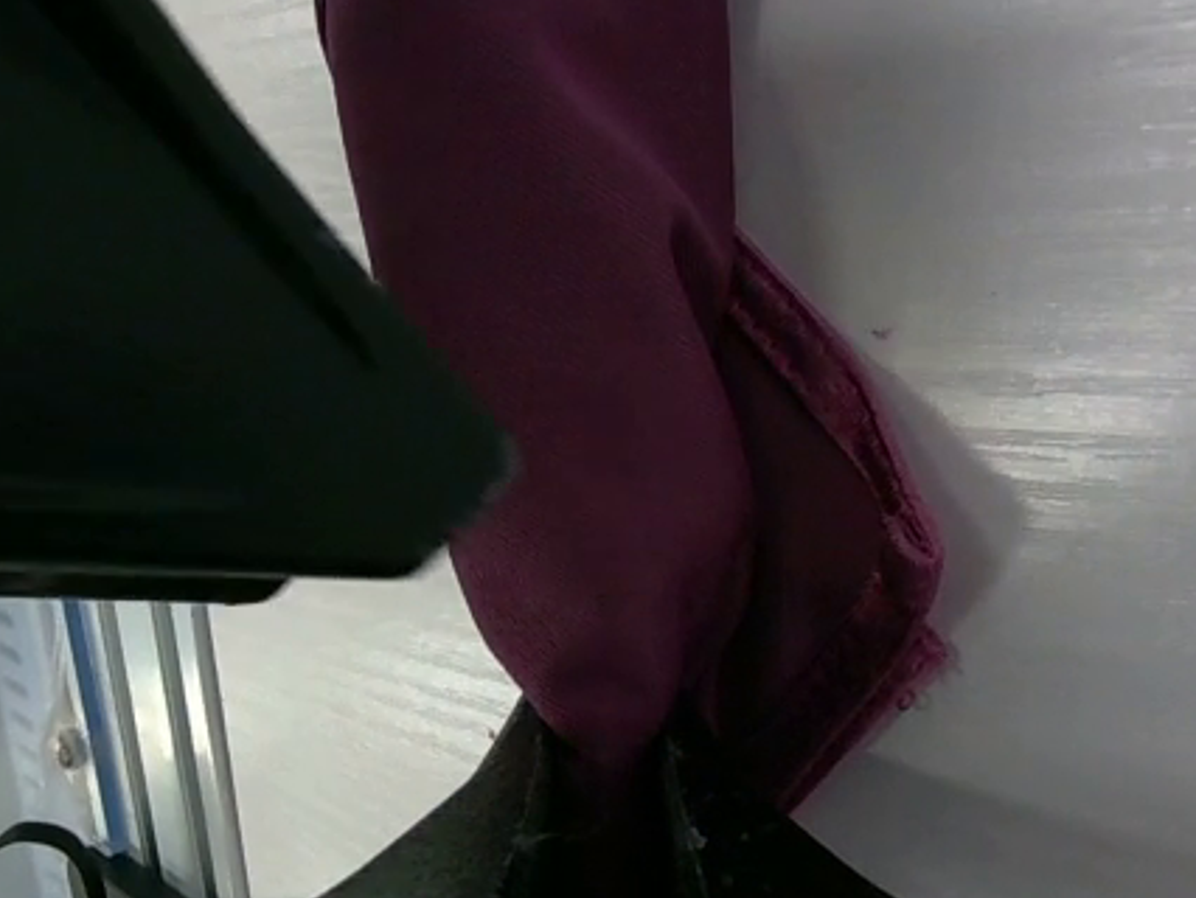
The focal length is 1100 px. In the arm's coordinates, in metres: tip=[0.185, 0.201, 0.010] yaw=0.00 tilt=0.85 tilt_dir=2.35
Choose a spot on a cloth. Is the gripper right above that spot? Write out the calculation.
Cloth: pixel (706, 543)
Where the gripper would land: (648, 707)
Gap right in the picture ≈ 0.023 m
Gap up in the picture ≈ 0.032 m
Picture right, in the arm's axes = (cos(yaw), sin(yaw)) = (cos(0.00), sin(0.00)) = (1.000, 0.000)
Picture up, in the arm's axes = (-sin(yaw), cos(yaw)) = (0.000, 1.000)
Move = gap right * picture right + gap up * picture up = 0.023 * (1.000, 0.000) + 0.032 * (0.000, 1.000) = (0.023, 0.032) m
New position = tip + move = (0.185, 0.201) + (0.023, 0.032) = (0.208, 0.233) m
Length of the move = sqrt(0.023^2 + 0.032^2) = 0.039 m
Lined up (within 0.02 m)? 0.039 >= 0.02, so no
